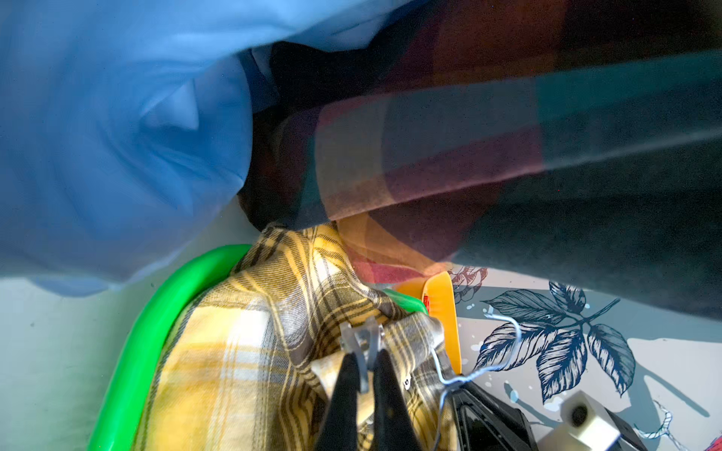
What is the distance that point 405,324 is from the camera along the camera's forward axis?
0.218 metres

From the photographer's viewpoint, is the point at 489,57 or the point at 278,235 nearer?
the point at 489,57

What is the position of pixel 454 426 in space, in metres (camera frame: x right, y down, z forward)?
(0.088, 0.178, 0.233)

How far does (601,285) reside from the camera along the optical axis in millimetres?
76

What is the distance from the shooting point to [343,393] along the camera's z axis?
7.3 centimetres

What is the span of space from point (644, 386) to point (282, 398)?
73.1cm

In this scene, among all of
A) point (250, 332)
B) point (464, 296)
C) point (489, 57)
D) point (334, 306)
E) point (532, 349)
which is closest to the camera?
point (489, 57)

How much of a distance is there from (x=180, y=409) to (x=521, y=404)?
77.2 cm

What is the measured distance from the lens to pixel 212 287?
0.157m

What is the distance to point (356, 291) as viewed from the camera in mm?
213

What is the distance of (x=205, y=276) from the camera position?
0.513 feet

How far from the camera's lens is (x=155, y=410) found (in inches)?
5.61

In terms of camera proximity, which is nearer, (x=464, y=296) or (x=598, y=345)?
(x=598, y=345)

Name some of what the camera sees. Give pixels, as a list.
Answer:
- pale grey clothespin [361, 340]

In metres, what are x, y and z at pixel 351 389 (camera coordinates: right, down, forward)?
(-0.002, 0.047, 0.075)

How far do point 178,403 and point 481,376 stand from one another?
2.520 feet

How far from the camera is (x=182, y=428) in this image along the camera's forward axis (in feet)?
0.479

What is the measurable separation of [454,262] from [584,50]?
0.251ft
